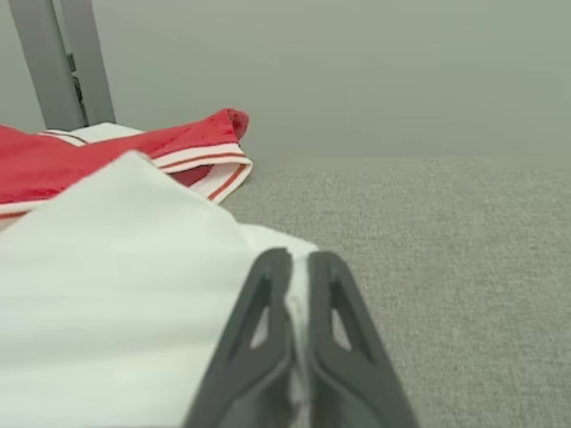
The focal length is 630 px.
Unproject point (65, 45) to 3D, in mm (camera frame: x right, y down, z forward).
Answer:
(-221, -170, 627)

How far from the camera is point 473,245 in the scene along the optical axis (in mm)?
282

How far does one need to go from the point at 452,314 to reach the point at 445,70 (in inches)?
16.81

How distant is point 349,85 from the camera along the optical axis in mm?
632

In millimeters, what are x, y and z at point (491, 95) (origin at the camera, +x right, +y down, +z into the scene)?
(206, -119, 631)

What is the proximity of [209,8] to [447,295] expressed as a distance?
43.4cm

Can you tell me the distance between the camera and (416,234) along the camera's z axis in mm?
291

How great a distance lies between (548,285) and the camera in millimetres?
259

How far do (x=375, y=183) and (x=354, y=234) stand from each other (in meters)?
0.056

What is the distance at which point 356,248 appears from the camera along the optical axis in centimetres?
28.1

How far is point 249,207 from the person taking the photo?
0.316 m

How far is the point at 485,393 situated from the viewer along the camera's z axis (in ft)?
0.692

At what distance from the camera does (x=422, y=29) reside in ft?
1.964

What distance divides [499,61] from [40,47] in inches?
17.89

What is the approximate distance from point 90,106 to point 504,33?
0.420 meters

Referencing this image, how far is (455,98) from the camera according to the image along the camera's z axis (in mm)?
634

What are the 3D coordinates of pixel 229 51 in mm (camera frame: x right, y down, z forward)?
(-55, -161, 618)
